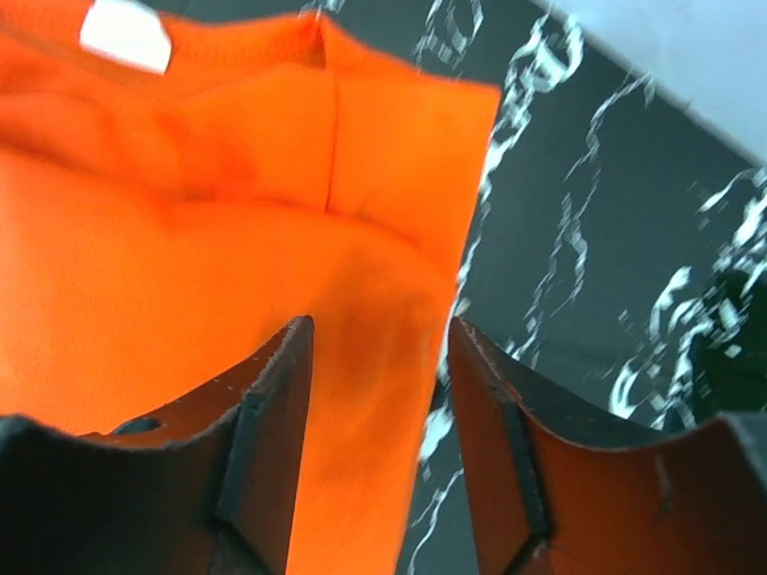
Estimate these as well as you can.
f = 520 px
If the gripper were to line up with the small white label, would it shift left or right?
Left
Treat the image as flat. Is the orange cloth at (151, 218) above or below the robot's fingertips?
Above
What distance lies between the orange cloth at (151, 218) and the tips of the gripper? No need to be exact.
69 mm
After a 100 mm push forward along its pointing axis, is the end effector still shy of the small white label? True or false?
False
